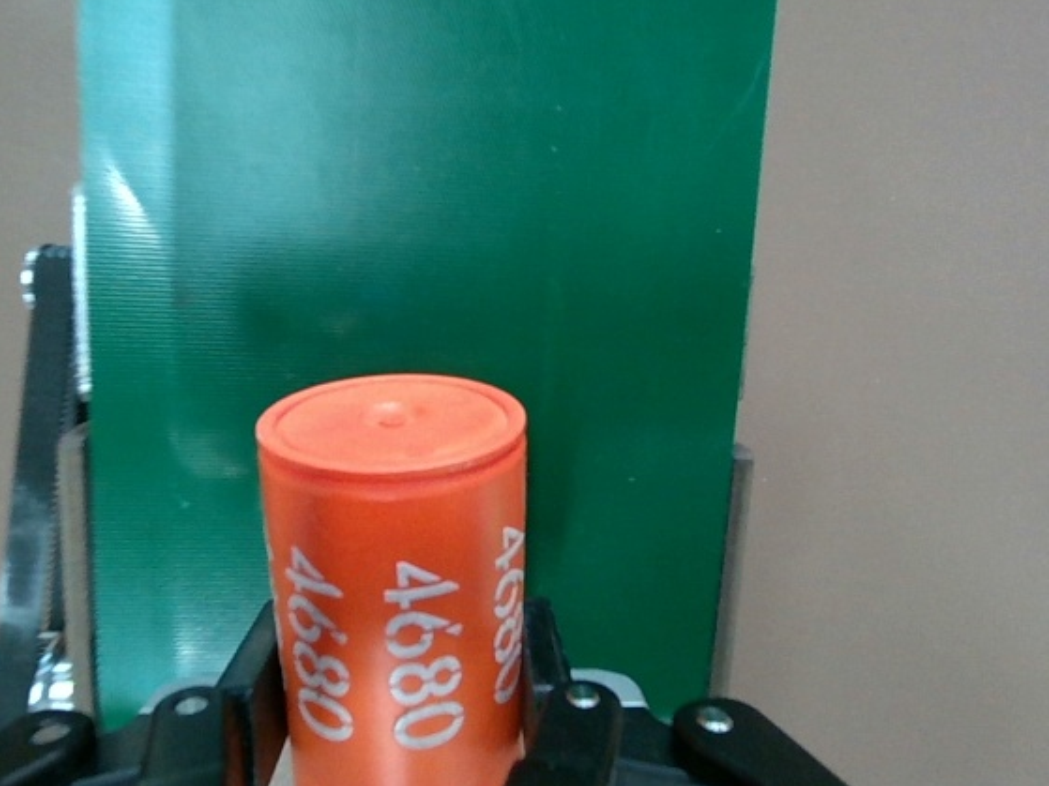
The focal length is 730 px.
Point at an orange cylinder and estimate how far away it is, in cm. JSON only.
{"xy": [393, 561], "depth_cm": 10.7}
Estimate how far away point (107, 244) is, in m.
0.155
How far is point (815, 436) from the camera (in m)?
0.248
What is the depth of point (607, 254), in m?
0.163
